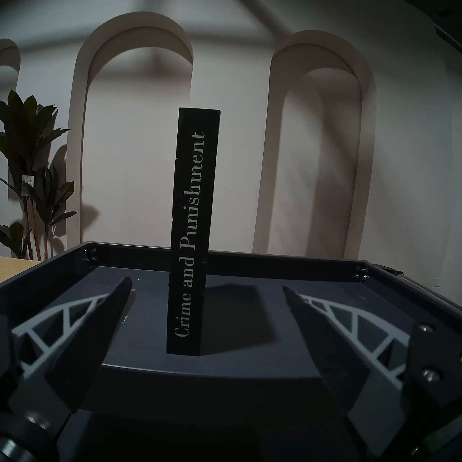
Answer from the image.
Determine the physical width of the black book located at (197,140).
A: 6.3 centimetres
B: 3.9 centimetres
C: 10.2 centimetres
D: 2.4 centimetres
B
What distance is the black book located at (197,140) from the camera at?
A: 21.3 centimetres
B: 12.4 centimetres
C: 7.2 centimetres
A
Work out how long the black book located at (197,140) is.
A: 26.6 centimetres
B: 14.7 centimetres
A
